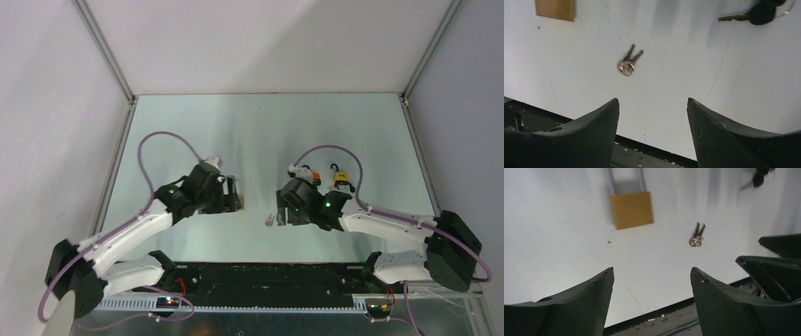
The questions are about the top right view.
**Question:** In the left-right direction, how far is the black-headed key near column 761, row 13 from the fingers? Report lengths in inches. Return JSON. Use signs: + is right.
**Answer:** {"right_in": 4}

**Question:** fingertips to the black-headed key near column 761, row 13, forward component along the gripper's pointing direction only? Report lengths in inches. Return JSON.
**Answer:** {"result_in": 3}

